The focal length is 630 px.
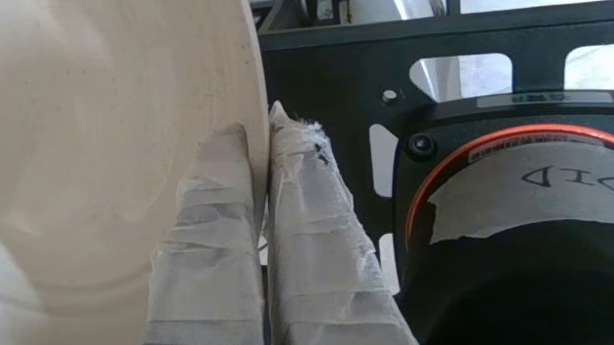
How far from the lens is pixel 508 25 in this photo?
0.24m

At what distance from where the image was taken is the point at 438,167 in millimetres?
244

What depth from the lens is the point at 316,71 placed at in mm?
246

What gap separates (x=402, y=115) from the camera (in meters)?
0.24

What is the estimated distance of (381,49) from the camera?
0.790ft

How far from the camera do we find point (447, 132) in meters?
0.24

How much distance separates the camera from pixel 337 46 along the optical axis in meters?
0.24
